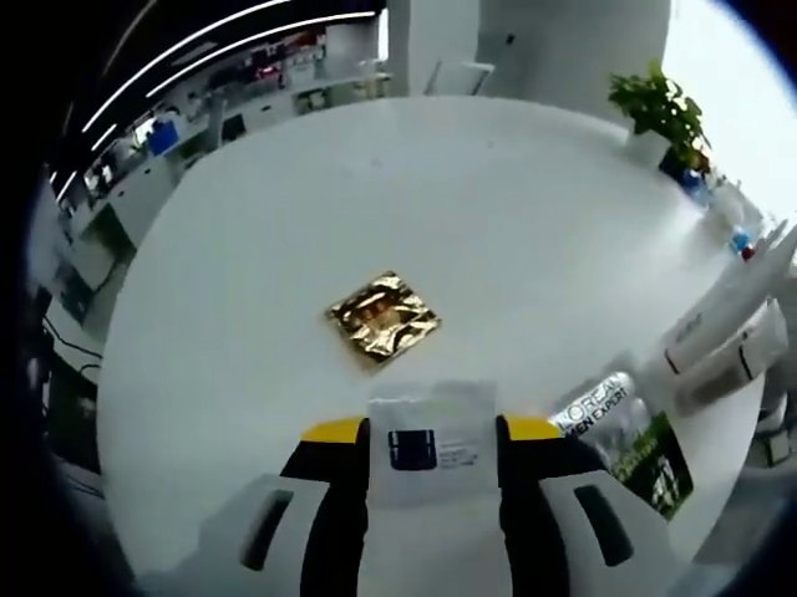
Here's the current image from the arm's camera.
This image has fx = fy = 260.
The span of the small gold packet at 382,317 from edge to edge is 0.060 m.
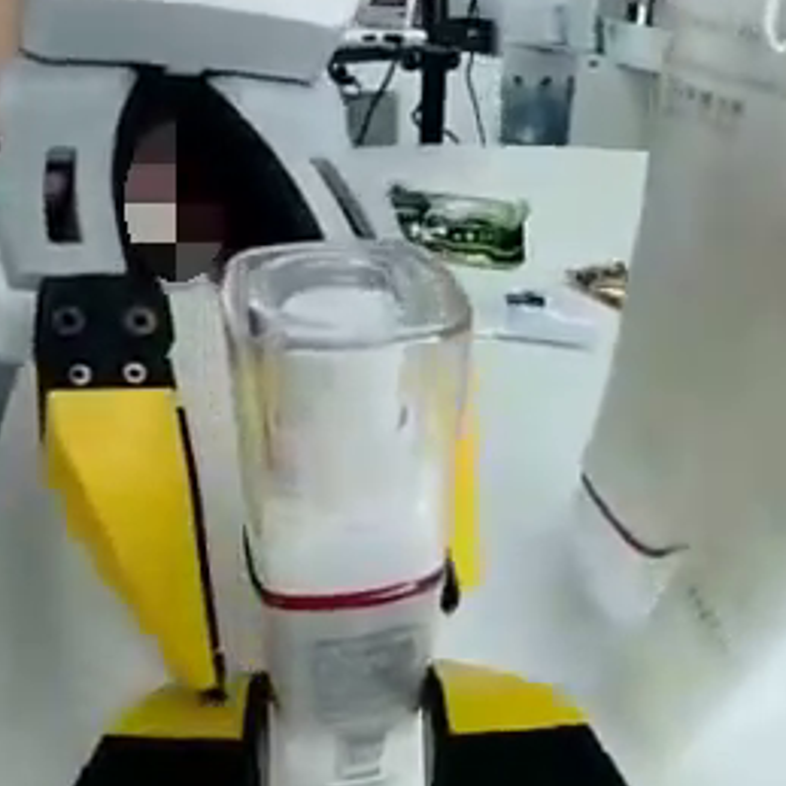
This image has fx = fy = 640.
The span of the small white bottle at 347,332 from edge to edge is 0.026 m.
